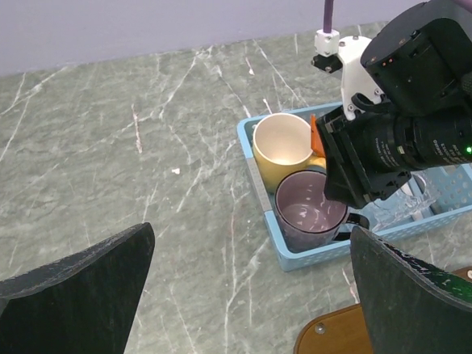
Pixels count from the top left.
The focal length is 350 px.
Operator: the purple mug at [311, 215] less than 20 cm from the end effector fingertips
Robot: no
Operator: Would a move to the left bring the gripper in line with the blue basket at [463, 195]?
Robot: no
Operator: Looking at this frame, should the TCP go left to align with the yellow mug at [283, 152]?
Robot: no
Operator: Is the yellow mug at [283, 152] beyond where the jaws end up after a 14 cm advance along their pointing direction?
Robot: yes
